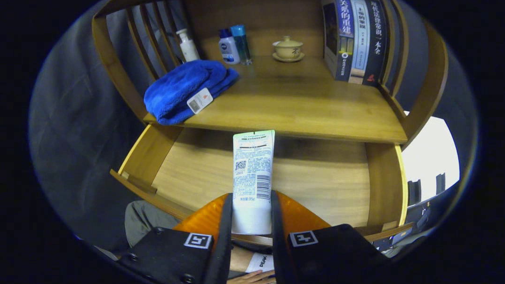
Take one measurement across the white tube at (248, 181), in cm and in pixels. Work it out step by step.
True size ≈ 3.6 cm
Edge pixels: (232, 181), (271, 182)
Apparent size = √((271 - 232)² + (182 - 181)²) = 39 px
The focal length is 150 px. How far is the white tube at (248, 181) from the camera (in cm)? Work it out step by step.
Depth = focal length × true size / apparent size = 150 × 3.6 / 39 = 13.8 cm
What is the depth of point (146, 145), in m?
0.314
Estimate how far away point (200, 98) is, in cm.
27.0
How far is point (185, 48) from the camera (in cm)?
36.5
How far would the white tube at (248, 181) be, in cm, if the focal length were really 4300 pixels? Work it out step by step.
Depth = focal length × true size / apparent size = 4300 × 3.6 / 39 = 396.9 cm
